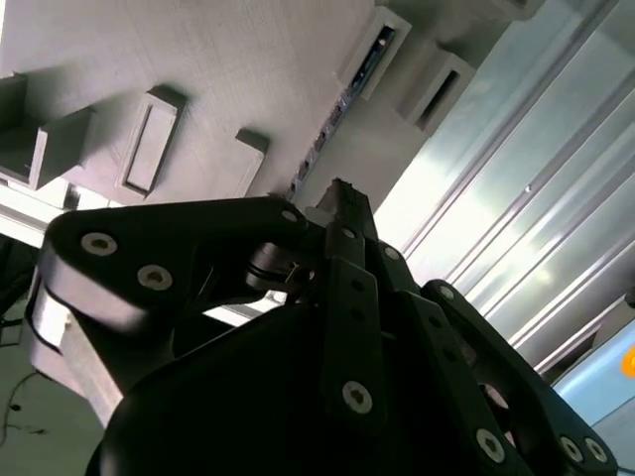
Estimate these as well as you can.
> The spot at (601, 414) is how far from the camera?
10.8 inches.
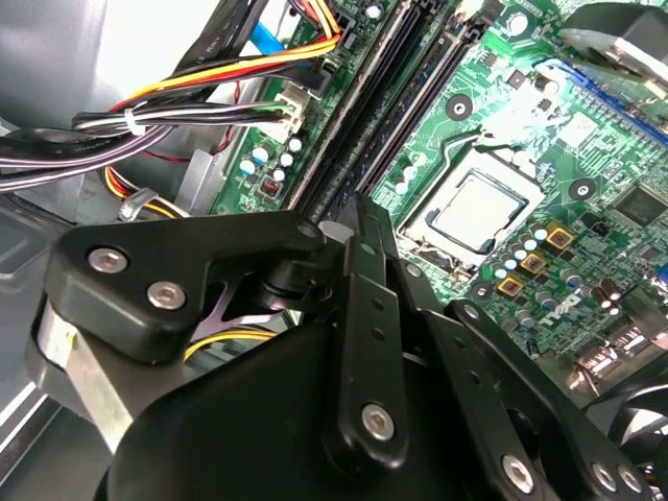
> The spot at (337, 327) is how far from the camera?
3.4 inches.
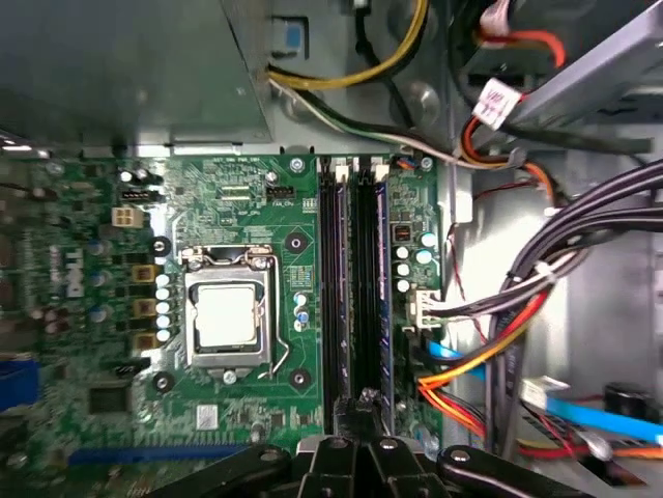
> The spot at (544, 364) is how far from the camera?
10.0 inches.
